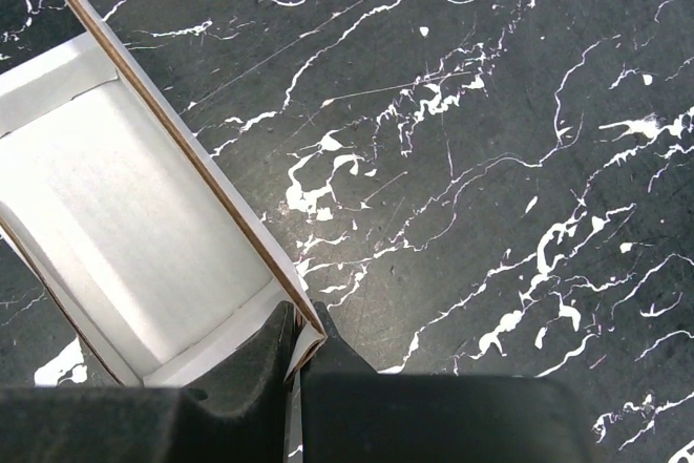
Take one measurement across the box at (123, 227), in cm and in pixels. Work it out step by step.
Real size: about 9.1 cm
Edge pixels: (47, 288), (210, 159)
Size in pixels = sqrt((210 - 47)^2 + (288 - 159)^2) = 208 px
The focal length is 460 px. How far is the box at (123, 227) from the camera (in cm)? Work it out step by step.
Distance from the camera = focal length * real size / size in pixels = 460 * 9.1 / 208 = 20.1 cm
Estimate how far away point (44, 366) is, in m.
0.202
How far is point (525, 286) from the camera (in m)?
0.234
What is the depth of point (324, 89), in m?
0.217
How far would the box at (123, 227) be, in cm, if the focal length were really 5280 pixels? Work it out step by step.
Distance from the camera = focal length * real size / size in pixels = 5280 * 9.1 / 208 = 231.0 cm
